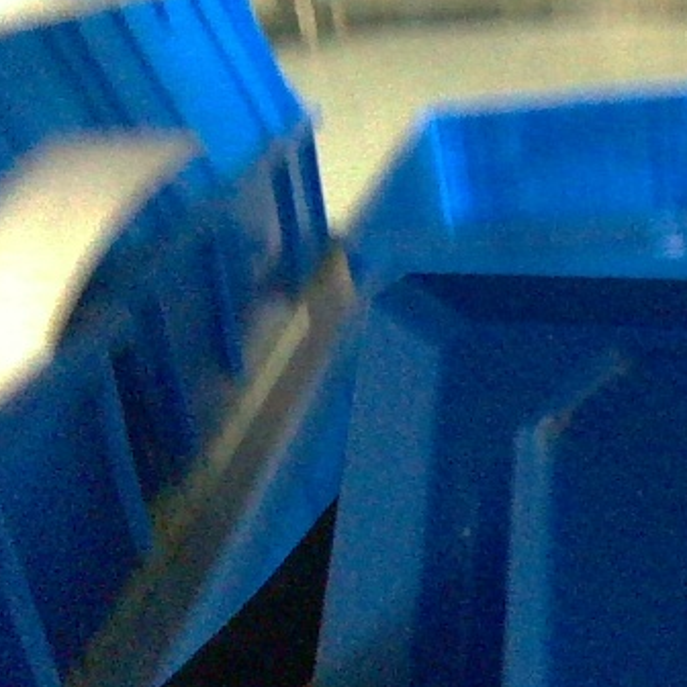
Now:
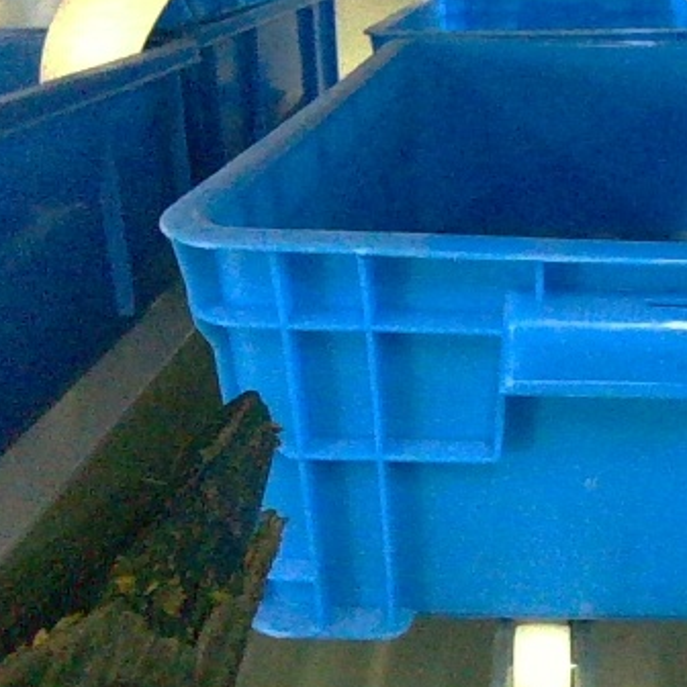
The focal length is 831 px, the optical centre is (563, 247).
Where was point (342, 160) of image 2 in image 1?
hidden
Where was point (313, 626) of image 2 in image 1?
out of view
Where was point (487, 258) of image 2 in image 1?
out of view
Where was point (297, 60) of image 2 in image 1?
[271, 221]
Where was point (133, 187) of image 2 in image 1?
[48, 526]
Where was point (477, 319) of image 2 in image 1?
out of view
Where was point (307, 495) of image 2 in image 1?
out of view
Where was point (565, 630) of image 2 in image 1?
out of view
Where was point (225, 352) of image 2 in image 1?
out of view
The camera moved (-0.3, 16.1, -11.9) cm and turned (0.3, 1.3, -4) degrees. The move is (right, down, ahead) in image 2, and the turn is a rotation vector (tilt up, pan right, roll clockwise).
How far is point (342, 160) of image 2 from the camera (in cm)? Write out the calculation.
Match in image 1: hidden, so can't triangulate
Estimated depth ≈ 41.8 cm
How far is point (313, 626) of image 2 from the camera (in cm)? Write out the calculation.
Match in image 1: out of view, so can't triangulate
Estimated depth ≈ 29.4 cm
